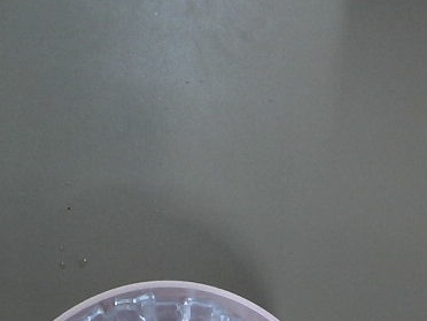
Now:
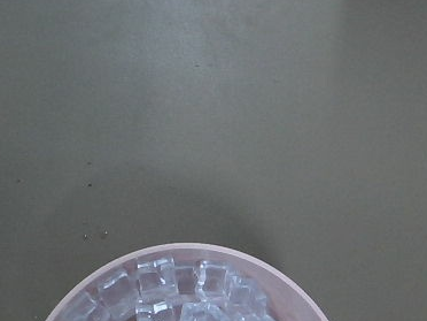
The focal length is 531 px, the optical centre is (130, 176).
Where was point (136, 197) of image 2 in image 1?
[118, 222]
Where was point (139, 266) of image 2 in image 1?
[117, 303]
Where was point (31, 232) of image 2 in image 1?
[3, 259]
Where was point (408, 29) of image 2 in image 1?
[411, 48]
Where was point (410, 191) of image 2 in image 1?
[411, 221]
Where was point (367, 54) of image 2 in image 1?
[368, 74]
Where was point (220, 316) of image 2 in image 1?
out of view
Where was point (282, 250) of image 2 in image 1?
[274, 282]
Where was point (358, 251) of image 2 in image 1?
[355, 284]
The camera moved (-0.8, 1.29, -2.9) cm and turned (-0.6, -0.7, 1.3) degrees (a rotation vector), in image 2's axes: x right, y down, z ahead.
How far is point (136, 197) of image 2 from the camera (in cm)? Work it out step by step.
In image 1: (118, 222)
Lens distortion: small
With the camera's turn undone = (118, 222) rotated by (0.6, 0.7, -1.3) degrees = (125, 217)
Shift in y = 217 - 197 = 20 px
Pixels from centre = 217 - 176 = 41 px
Depth = (focal length × move down - pixels from centre × move ahead) / shift = (531 × 1.29 - 41 × (-2.9)) / 20 = (684.99 - (-118.9)) / 20 = 803.89 / 20 = 40.2 cm
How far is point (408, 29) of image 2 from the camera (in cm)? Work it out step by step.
In image 1: (411, 48)
Lens distortion: small
With the camera's turn undone = (411, 48) rotated by (0.6, 0.7, -1.3) degrees = (417, 35)
Shift in x = 417 - 408 = 9 px, too small to triangulate
Estimated depth ≈ 45.0 cm
